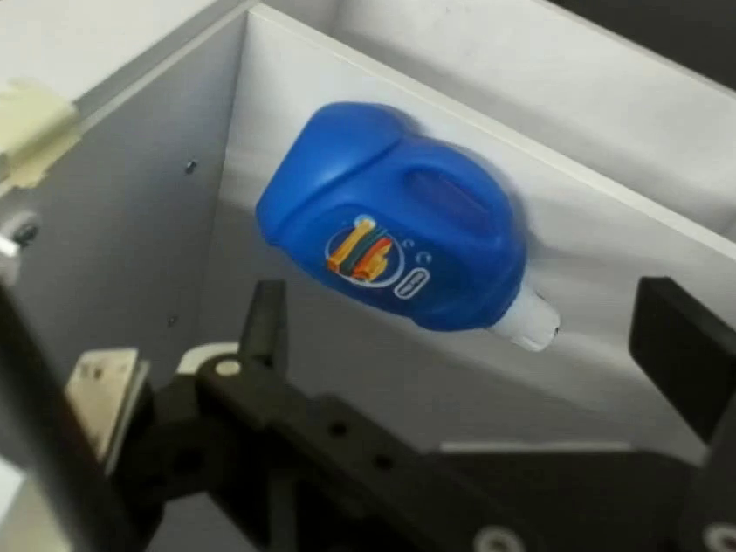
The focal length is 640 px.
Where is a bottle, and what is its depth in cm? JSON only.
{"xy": [401, 221], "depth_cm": 22.8}
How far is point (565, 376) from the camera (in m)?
0.300
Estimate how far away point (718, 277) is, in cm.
23.6
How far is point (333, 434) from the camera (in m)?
0.090
